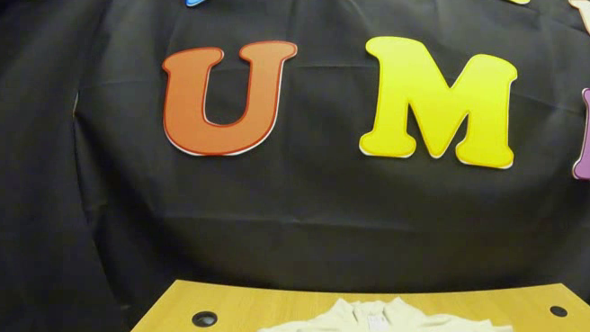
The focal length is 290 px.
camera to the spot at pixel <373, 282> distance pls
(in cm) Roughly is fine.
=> 59 cm
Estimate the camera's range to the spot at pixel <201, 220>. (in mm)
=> 622 mm
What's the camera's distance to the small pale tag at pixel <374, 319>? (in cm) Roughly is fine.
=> 46 cm
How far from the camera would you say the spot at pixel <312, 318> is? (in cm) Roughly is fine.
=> 50 cm
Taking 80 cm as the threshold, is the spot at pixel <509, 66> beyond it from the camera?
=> nope
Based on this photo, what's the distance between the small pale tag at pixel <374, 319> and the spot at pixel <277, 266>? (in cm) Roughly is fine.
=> 26 cm
